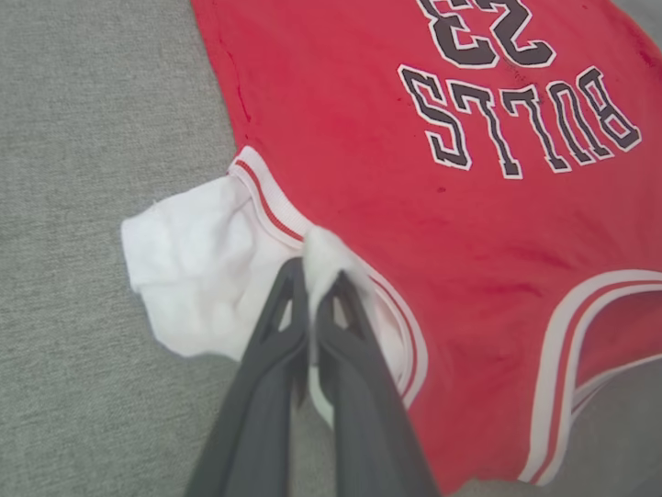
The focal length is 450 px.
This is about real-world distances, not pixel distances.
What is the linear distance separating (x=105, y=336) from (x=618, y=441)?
223 millimetres

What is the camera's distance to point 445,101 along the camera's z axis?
252 mm

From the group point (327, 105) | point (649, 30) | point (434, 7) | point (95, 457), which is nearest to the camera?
point (95, 457)

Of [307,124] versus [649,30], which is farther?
[649,30]

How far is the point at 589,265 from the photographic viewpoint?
0.228m

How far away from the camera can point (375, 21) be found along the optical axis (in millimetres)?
270

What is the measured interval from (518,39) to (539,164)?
4.23 inches

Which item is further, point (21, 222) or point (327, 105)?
point (327, 105)

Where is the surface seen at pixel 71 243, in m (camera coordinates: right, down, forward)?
(-0.099, -0.002, 0.171)

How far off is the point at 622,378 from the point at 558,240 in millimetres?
73

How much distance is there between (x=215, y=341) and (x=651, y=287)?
211mm

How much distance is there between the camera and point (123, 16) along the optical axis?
225 mm

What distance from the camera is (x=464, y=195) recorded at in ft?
0.746

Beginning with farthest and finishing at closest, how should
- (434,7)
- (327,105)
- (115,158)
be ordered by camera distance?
(434,7), (327,105), (115,158)

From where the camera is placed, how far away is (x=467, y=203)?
0.225 meters

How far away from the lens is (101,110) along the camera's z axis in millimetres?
198

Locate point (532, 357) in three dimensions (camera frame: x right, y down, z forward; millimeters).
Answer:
(86, 47, 191)

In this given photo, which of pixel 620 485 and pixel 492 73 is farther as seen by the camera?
pixel 492 73

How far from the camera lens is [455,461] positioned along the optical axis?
17.1cm

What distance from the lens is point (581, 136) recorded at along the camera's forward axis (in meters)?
0.269

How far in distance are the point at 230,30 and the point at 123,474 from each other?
0.686ft

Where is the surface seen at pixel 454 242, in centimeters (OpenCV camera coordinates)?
(5.9, -0.3, 21.2)

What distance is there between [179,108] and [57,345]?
11.4 cm
